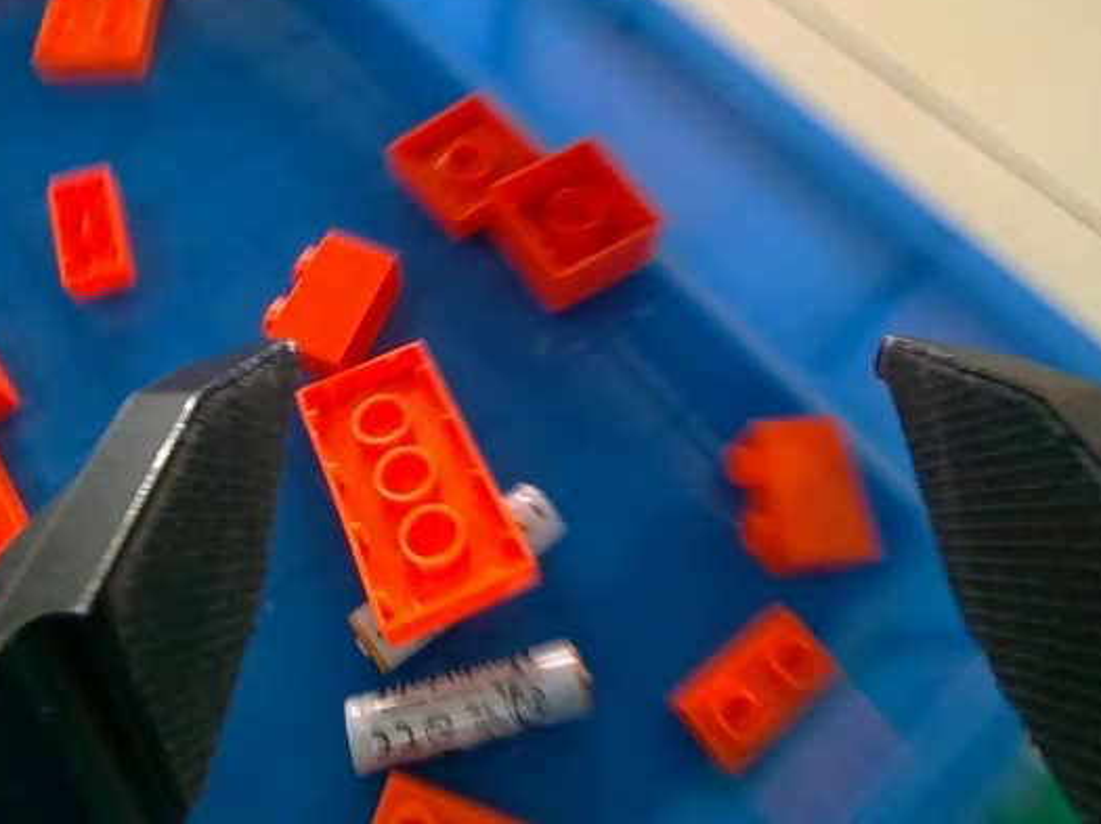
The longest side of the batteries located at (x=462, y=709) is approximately 4.7 cm.
